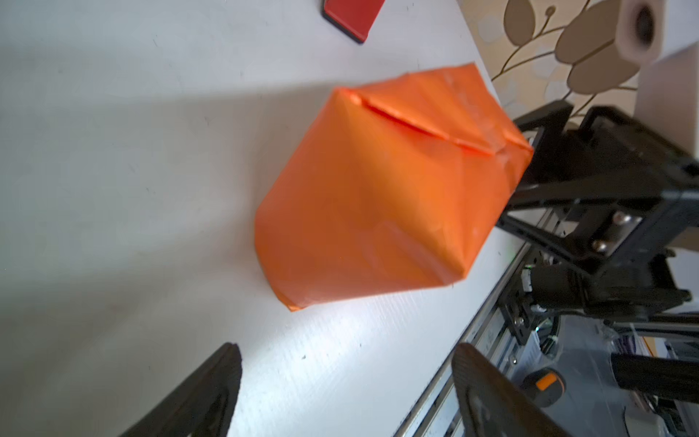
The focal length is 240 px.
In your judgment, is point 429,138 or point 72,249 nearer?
point 429,138

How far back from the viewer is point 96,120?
5.90 inches

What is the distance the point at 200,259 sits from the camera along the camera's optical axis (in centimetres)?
16.3

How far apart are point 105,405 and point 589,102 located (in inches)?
31.86

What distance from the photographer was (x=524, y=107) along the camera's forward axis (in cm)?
59.3

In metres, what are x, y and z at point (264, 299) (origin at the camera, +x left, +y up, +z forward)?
(0.062, -0.056, 0.179)

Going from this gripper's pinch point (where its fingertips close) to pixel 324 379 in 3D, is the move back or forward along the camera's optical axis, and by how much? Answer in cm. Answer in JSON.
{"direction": "forward", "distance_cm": 9.5}

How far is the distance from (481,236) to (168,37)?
0.819ft

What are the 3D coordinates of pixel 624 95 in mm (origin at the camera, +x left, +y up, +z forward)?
(-542, 226, 477)

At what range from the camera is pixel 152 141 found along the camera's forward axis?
0.538 ft

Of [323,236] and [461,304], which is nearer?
[323,236]

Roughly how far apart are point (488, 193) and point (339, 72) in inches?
9.70

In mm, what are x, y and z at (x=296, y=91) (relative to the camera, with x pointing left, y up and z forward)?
(52, 117, 241)

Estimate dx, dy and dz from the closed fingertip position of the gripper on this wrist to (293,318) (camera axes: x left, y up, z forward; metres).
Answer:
(0.042, -0.021, 0.093)

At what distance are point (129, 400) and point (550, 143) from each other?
326 mm

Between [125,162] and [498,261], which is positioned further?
[498,261]

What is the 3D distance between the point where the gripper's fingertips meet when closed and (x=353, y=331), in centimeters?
12.6

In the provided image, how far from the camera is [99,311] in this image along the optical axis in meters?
0.13

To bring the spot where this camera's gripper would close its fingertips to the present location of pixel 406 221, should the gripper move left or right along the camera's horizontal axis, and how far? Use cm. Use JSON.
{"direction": "right", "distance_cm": 1.8}

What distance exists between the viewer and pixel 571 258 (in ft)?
0.51

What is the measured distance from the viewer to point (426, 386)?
24.4 centimetres

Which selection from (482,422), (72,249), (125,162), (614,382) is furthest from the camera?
(614,382)

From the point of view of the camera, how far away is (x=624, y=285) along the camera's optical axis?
28.5cm

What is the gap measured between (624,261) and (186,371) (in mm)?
265

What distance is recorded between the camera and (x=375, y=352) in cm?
22.0

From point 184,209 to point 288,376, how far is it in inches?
5.19

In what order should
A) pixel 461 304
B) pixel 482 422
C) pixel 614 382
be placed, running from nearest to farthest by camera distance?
pixel 482 422, pixel 461 304, pixel 614 382
